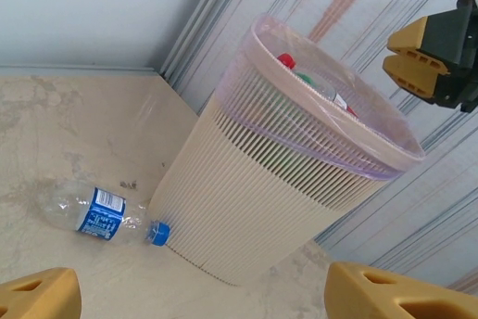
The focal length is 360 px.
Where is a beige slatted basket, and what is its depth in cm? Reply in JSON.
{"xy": [272, 163], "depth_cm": 40.9}
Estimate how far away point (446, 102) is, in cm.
38.3
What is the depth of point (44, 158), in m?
0.509
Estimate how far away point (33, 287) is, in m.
0.080
